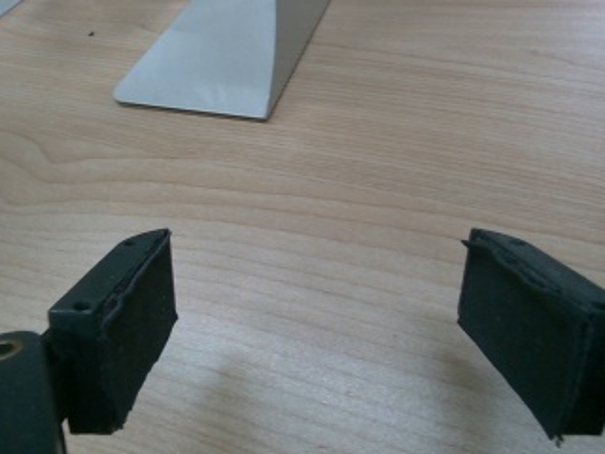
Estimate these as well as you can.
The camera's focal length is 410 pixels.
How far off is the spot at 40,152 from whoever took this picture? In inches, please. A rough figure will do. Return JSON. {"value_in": 7}
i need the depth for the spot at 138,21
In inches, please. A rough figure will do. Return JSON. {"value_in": 9}
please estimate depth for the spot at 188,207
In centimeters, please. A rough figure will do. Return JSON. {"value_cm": 15}
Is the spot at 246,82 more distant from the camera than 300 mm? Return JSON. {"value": false}
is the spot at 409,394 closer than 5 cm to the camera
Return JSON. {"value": false}
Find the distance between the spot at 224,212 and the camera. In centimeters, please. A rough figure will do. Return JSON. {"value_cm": 15}
